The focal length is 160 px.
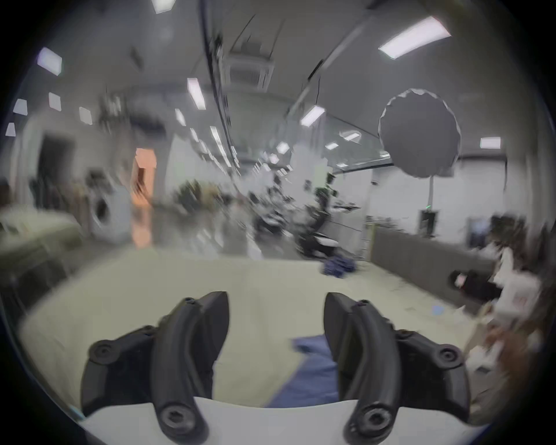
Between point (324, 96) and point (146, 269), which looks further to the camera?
point (324, 96)

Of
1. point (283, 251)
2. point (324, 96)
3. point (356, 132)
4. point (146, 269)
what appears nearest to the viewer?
point (146, 269)

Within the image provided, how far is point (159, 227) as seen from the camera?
3.43m

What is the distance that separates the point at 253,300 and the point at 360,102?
7.08 meters

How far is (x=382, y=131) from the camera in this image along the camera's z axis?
123.8 cm

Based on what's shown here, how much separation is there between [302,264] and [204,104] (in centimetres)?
506.3

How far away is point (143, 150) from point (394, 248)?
352.30 inches

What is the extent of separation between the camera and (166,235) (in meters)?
2.93

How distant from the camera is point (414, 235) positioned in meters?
0.92

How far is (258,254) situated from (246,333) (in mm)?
2335

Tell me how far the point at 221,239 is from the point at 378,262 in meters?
2.97

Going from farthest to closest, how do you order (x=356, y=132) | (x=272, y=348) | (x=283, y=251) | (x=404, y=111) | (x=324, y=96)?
(x=356, y=132) → (x=324, y=96) → (x=283, y=251) → (x=404, y=111) → (x=272, y=348)

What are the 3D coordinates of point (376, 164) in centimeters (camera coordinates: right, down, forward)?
(594.1, -357.7, 842.3)

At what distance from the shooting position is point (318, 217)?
2.98 metres

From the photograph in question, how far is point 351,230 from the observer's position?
10.788ft

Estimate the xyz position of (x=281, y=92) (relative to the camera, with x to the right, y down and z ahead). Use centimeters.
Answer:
(15.4, -508.3, 509.2)

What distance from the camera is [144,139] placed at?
5.21 metres

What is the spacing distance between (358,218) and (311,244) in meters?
1.19

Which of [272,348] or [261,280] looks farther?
[261,280]

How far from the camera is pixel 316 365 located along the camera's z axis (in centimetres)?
33.6

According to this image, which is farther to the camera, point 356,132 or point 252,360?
point 356,132

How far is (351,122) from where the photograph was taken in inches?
250.22

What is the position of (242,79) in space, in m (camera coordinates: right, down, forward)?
(-0.713, -2.912, 2.454)
